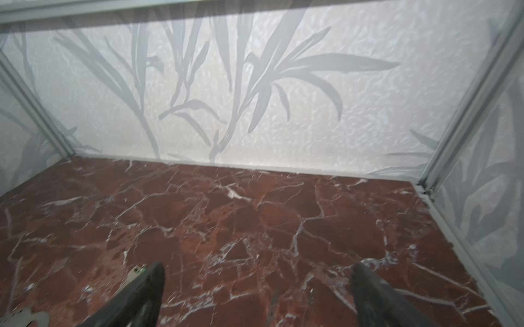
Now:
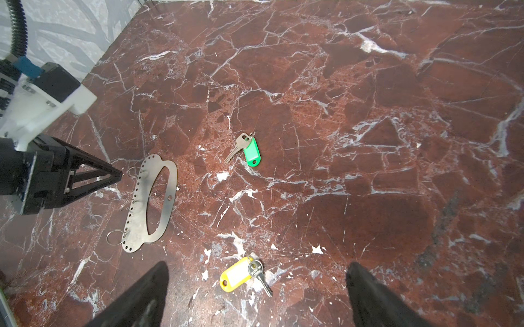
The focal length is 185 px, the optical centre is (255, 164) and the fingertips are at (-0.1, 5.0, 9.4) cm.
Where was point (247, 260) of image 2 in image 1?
out of view
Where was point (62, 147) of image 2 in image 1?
out of view
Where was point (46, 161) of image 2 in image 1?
out of view
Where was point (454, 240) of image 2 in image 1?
[278, 322]
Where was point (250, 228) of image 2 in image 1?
out of view
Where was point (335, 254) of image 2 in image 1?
out of view
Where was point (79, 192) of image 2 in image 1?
out of view
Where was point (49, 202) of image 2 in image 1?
out of view
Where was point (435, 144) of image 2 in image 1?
[266, 253]
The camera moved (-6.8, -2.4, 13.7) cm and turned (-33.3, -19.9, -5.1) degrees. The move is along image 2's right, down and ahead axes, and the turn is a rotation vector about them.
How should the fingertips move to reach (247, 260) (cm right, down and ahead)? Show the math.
Match in image 1: out of view, so can't triangulate
Depth by eye ≈ 22.4 cm
Right of the camera ≈ -0.9 cm
Down from the camera ≈ 10.9 cm
From the fingertips = (right, down, depth) - fingertips = (-0.9, 10.9, 22.4) - (-0.1, 5.0, 9.4) = (-0.8, 5.9, 13.0) cm
If I closed now, would that point be between the fingertips? no
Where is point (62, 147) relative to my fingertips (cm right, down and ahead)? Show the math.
Match in image 1: out of view, so can't triangulate
Depth by eye ≈ 21.9 cm
Right of the camera ≈ -23.0 cm
Down from the camera ≈ -2.0 cm
From the fingertips = (right, down, depth) - fingertips = (-23.0, -2.0, 21.9) - (-0.1, 5.0, 9.4) = (-22.9, -7.0, 12.5) cm
If I closed now, would that point be between the fingertips? no
